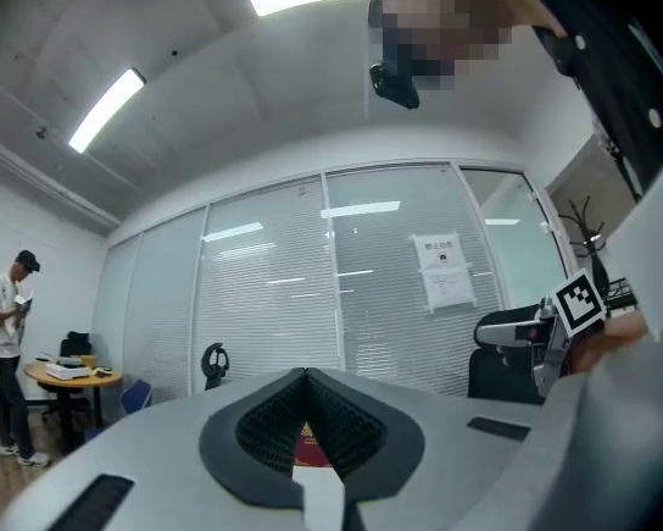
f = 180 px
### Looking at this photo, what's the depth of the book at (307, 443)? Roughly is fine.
Maybe 16 inches.

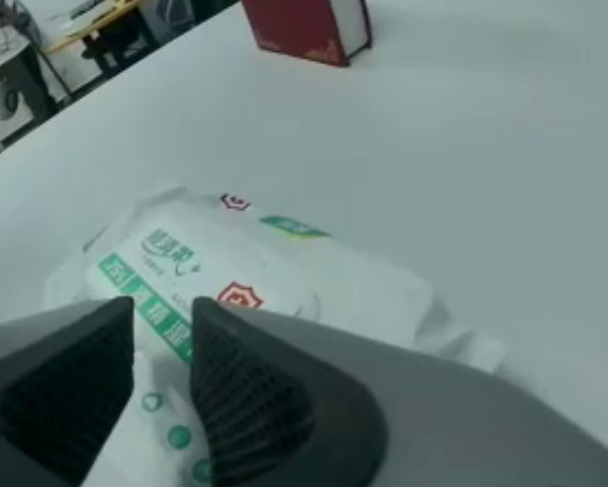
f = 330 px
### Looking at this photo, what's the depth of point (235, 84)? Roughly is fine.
Maybe 13 inches.

